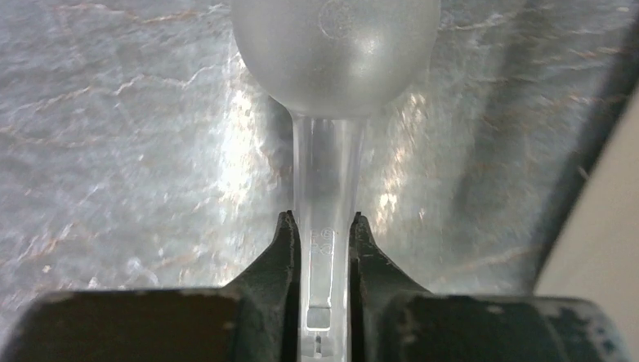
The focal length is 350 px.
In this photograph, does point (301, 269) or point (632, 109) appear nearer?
point (301, 269)

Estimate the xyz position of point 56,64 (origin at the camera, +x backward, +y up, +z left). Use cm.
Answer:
(-13.5, 4.4, 9.8)

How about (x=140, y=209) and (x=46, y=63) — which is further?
(x=140, y=209)

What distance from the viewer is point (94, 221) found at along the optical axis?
0.538ft

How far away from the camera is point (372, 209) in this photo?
168mm

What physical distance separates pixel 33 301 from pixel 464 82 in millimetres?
231

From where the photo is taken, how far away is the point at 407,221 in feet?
0.562

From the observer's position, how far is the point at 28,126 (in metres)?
0.144

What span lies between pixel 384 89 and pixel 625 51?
11.8 cm

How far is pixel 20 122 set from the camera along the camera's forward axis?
14.3cm

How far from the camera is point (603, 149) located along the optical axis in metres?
0.158

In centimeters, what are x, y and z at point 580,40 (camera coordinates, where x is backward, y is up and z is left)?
(-13.7, 5.7, -10.5)

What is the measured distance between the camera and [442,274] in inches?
7.35

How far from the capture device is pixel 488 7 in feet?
0.429

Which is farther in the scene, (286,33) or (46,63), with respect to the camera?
(46,63)

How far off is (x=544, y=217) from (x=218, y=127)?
16.3 cm

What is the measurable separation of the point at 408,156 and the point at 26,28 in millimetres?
153

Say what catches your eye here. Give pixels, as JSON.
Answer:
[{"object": "clear plastic scoop", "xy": [334, 39]}]
